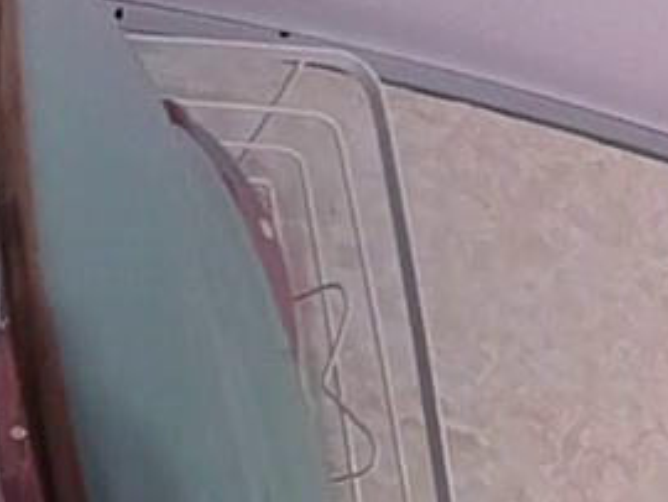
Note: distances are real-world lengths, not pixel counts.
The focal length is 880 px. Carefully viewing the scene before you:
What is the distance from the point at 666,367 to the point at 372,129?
0.829 ft

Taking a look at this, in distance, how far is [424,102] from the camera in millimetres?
544

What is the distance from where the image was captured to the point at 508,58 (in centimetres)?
57.9

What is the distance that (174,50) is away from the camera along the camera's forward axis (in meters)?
0.479

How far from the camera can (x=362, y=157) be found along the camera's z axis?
50.7cm

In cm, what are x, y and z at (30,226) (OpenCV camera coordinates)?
(-2.0, -0.2, 5.6)

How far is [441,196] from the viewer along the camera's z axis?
52.3 centimetres

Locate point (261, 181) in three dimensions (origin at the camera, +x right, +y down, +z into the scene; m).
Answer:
(-0.039, -0.037, 0.471)

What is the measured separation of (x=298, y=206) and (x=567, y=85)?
0.828 feet

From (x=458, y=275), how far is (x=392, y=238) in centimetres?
4.7

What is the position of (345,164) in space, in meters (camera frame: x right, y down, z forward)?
(0.006, -0.050, 0.500)

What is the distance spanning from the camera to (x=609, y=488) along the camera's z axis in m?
0.500

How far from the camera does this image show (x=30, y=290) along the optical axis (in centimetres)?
5.4

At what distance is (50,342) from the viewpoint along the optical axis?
0.054m

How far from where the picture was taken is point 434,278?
19.61 inches

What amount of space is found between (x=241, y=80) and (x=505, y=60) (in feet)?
0.639

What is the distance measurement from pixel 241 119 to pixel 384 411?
177mm
